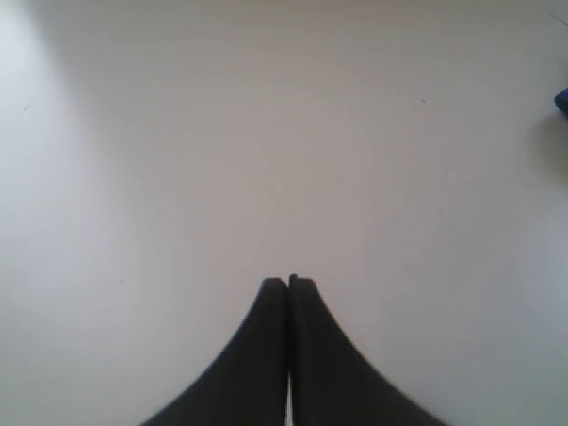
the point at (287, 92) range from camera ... 420 mm.
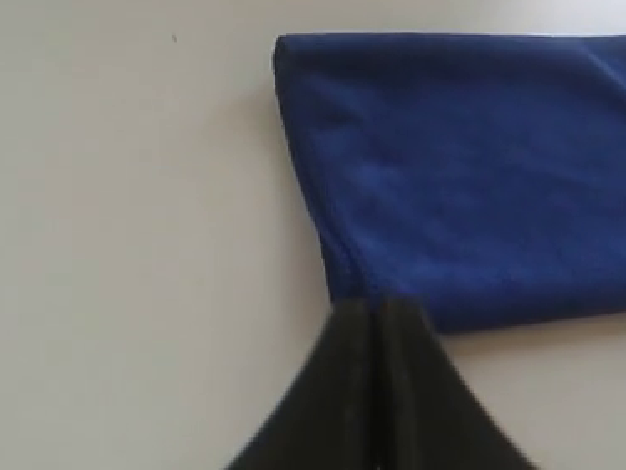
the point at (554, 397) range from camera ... 387 mm.
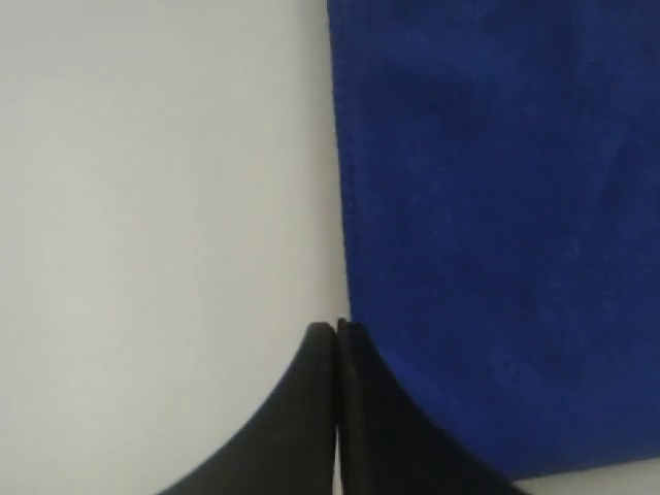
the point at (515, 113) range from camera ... 176 mm.
